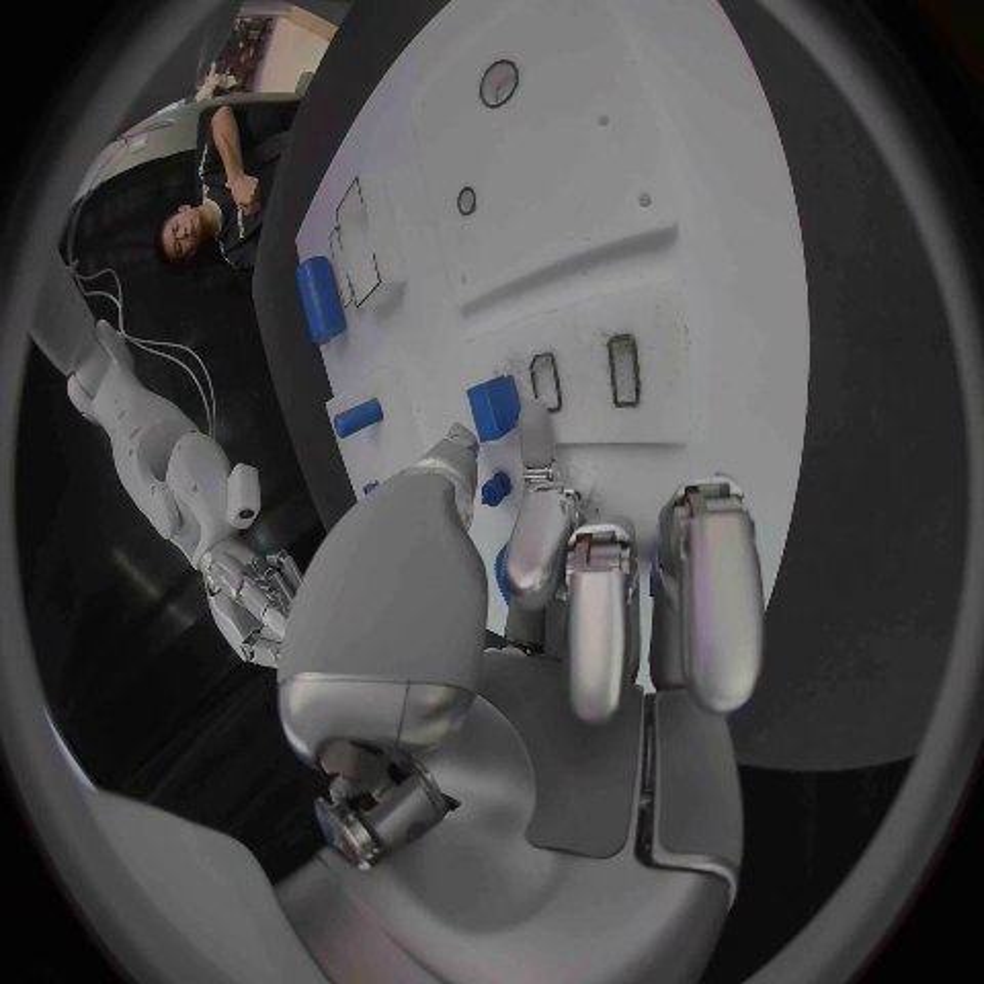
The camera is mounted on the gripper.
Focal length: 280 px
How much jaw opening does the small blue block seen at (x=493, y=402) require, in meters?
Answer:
Something like 0.024 meters.
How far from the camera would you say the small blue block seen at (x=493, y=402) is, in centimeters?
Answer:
Estimated at 11.9 centimeters.
